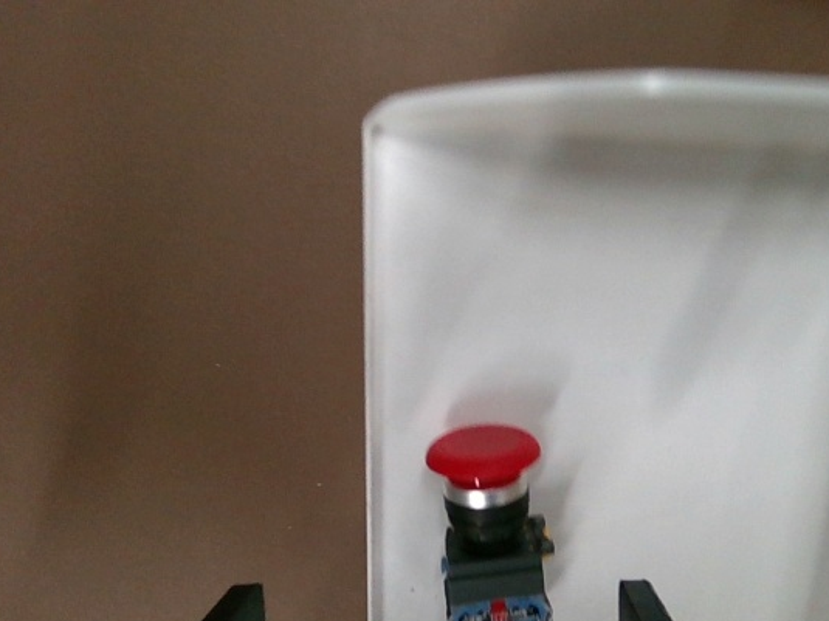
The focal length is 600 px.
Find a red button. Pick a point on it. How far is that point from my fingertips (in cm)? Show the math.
Where the fingertips would meet: pixel (443, 592), depth ≈ 16.4 cm
Red button: pixel (490, 456), depth ≈ 21.1 cm
Forward = object depth - fingertip depth = 21.1 - 16.4 = 4.7 cm
Right of the fingertips ≈ 1.4 cm
Down from the fingertips ≈ -3.1 cm
Distance = sqrt(forward^2 + right^2 + down^2) = sqrt(4.7^2 + 1.4^2 + (-3.1)^2) = 5.8 cm
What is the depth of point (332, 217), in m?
0.34
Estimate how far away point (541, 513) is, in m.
0.25
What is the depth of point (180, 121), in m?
0.33
